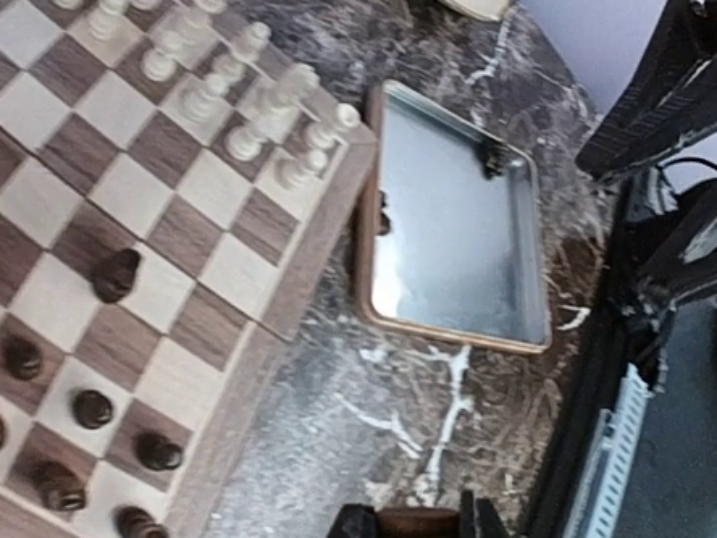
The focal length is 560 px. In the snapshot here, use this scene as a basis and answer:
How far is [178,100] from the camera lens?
254 mm

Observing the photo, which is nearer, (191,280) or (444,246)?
(191,280)

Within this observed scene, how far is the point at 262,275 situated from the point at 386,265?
3.99 inches

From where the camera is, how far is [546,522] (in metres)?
0.375

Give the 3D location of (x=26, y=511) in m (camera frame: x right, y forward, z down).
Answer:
(-0.128, 0.174, 0.094)

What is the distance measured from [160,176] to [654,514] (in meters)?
0.537

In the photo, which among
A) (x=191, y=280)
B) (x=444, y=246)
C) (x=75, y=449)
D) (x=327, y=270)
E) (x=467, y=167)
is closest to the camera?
(x=75, y=449)

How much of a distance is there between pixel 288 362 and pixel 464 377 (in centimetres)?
13.2

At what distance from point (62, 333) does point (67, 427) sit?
0.037 meters

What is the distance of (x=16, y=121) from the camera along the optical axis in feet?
0.664

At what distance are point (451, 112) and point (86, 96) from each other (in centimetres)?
28.6

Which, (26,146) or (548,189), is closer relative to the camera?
(26,146)

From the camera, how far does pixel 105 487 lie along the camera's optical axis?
195 millimetres

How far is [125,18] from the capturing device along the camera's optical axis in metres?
0.244

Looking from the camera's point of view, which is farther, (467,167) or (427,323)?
(467,167)

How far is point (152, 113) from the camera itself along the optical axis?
0.244 m

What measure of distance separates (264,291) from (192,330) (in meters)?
0.041

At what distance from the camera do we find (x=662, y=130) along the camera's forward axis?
11.2 cm

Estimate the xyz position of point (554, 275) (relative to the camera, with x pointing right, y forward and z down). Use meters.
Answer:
(0.168, 0.457, 0.007)

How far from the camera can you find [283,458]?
0.893 feet

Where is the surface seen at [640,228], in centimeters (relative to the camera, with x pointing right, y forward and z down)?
(29.5, 53.0, -4.0)

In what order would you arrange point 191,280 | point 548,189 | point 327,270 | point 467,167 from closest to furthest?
1. point 191,280
2. point 327,270
3. point 467,167
4. point 548,189

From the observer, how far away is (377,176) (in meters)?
0.336
